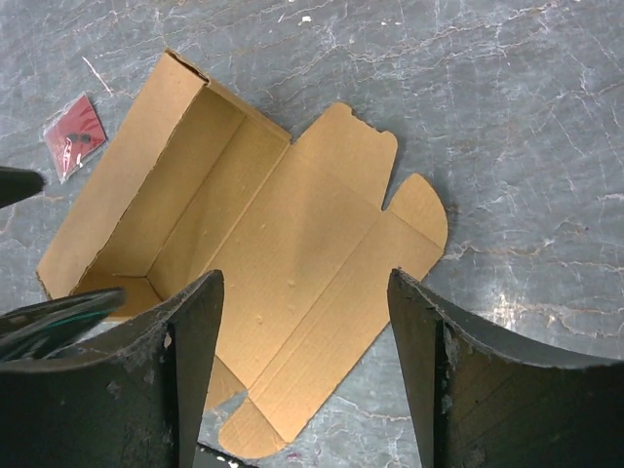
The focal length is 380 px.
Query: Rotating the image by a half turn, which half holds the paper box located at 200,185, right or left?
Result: right
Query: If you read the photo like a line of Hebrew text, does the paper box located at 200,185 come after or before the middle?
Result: after
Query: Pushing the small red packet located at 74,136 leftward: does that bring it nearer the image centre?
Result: no
